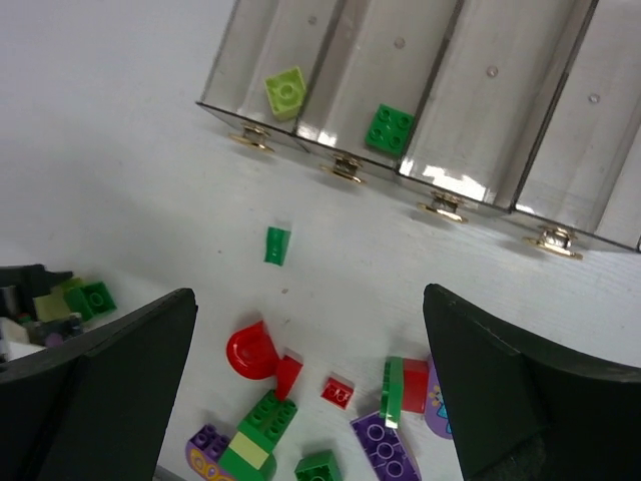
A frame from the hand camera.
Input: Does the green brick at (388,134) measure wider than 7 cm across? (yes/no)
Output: No
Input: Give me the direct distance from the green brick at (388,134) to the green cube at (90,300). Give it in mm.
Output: About 305 mm
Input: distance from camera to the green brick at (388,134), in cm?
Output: About 31.0 cm
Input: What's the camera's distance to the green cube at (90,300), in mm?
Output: About 364 mm
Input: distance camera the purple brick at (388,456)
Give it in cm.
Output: About 31.6 cm
